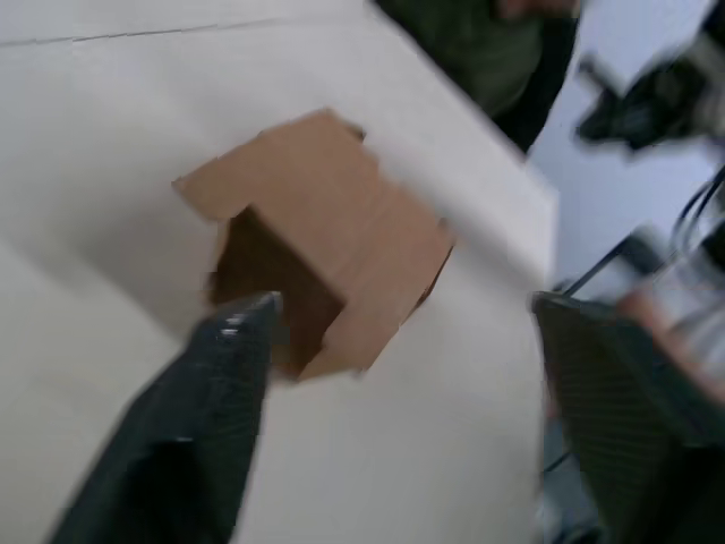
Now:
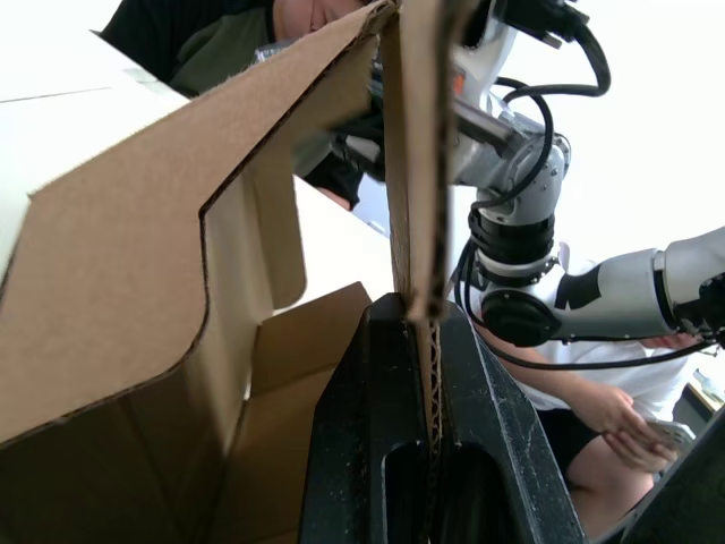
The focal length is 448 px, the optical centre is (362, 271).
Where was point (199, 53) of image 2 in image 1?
out of view
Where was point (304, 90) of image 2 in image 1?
moved
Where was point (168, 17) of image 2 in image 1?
out of view
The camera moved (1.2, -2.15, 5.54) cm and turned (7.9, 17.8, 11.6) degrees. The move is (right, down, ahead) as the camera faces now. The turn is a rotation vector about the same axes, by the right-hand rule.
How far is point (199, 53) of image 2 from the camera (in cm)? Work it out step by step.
Match in image 1: out of view, so can't triangulate
Depth by eye ~ 81.6 cm
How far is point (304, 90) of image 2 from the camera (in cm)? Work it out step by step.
Match in image 1: it moved, so can't triangulate
Depth by eye ~ 6.1 cm
